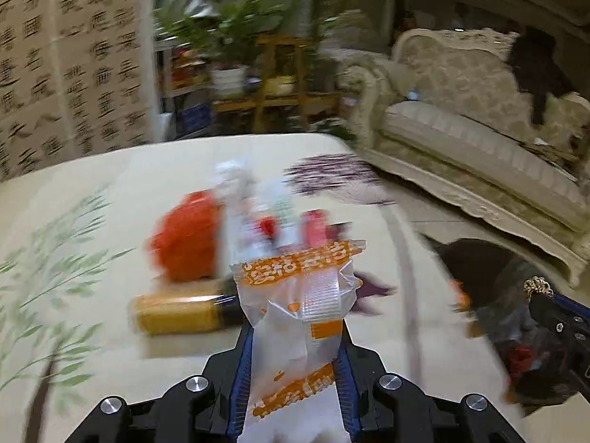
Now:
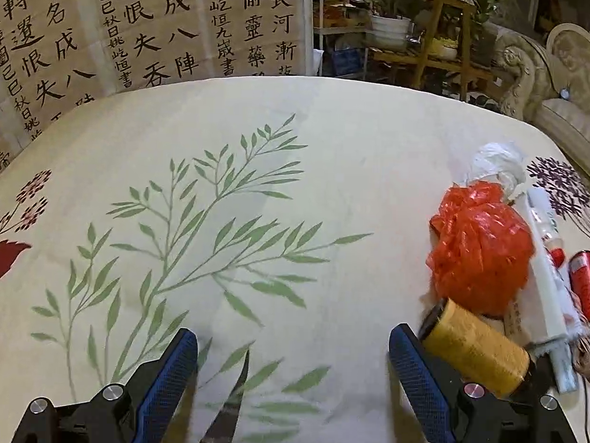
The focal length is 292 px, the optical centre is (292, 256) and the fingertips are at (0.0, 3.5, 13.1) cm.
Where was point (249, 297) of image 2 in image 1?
[63, 299]
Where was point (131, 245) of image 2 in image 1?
[8, 286]
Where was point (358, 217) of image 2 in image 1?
[130, 240]
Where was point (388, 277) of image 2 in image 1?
[143, 269]
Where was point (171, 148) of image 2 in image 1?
[31, 223]
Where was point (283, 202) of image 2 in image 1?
[89, 242]
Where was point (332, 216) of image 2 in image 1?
[116, 243]
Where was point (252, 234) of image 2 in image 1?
[69, 265]
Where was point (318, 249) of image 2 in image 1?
[103, 264]
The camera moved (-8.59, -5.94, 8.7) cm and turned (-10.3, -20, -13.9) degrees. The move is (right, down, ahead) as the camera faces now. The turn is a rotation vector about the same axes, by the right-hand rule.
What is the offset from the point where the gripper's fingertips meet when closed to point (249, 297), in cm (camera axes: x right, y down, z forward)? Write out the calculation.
In image 1: (63, 299)
Lens distortion: noticeable, but triangulation still works here
Without the rotation = (63, 299) rotated by (10.3, 20, 13.9) degrees = (198, 208)
Parallax in y = 208 - 297 = -89 px
Pixels from centre = 208 - 256 = -48 px
Depth = (focal length × move down - pixels from centre × move ahead) / parallax = (292 × (-5.94) - (-48) × 8.7) / (-89) = (-1734.48 - (-417.6)) / (-89) = -1316.88 / (-89) = 14.8 cm
Right of the camera = (x - centre x) × depth / focal length = (249 - 292) × 14.8 / 292 = -2.2 cm
Down from the camera = (y - centre y) × depth / focal length = (297 - 256) × 14.8 / 292 = 2.1 cm
From the fingertips = (right, down, depth) - fingertips = (-2.2, 2.1, 14.8) - (0.0, 3.5, 13.1) = (-2.2, -1.4, 1.7) cm
Between the fingers? no
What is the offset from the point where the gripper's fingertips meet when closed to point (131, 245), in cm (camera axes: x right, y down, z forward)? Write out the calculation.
In image 1: (8, 286)
Lens distortion: too large to triangulate
Depth by eye ≈ 16.1 cm
Right of the camera ≈ -10.0 cm
Down from the camera ≈ -0.7 cm
From the fingertips = (right, down, depth) - fingertips = (-10.0, -0.7, 16.1) - (0.0, 3.5, 13.1) = (-10.0, -4.2, 3.0) cm
Between the fingers? no
